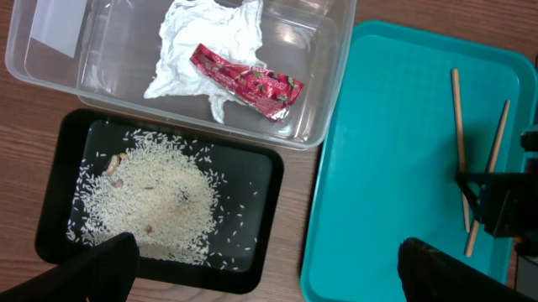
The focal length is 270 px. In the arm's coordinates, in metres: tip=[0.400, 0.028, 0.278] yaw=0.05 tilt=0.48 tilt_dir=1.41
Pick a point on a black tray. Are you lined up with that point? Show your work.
Black tray: at (250, 164)
Where the gripper would land: (247, 179)
Error right in the image ≈ 0.005 m
Error up in the image ≈ 0.020 m
Image right, in the arm's axes = (cos(yaw), sin(yaw)) = (cos(0.05), sin(0.05)) = (0.999, 0.050)
Image up, in the arm's axes = (-sin(yaw), cos(yaw)) = (-0.050, 0.999)
Move = error right × image right + error up × image up = 0.005 × (0.999, 0.050) + 0.020 × (-0.050, 0.999) = (0.004, 0.020) m
Goal = tip + move = (0.400, 0.028) + (0.004, 0.020) = (0.404, 0.048) m
Length of the move = √(0.004² + 0.020²) = 0.02040 m
Lined up (within 0.02 m)? 0.02040 ≥ 0.02, so no
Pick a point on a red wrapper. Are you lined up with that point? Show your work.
Red wrapper: at (270, 91)
Where the gripper would land: (247, 179)
Error right in the image ≈ 0.027 m
Error up in the image ≈ 0.113 m
Image right, in the arm's axes = (cos(yaw), sin(yaw)) = (cos(0.05), sin(0.05)) = (0.999, 0.050)
Image up, in the arm's axes = (-sin(yaw), cos(yaw)) = (-0.050, 0.999)
Move = error right × image right + error up × image up = 0.027 × (0.999, 0.050) + 0.113 × (-0.050, 0.999) = (0.021, 0.114) m
Goal = tip + move = (0.400, 0.028) + (0.021, 0.114) = (0.421, 0.142) m
Length of the move = √(0.021² + 0.114²) = 0.116 m
Lined up (within 0.02 m)? 0.116 ≥ 0.02, so no
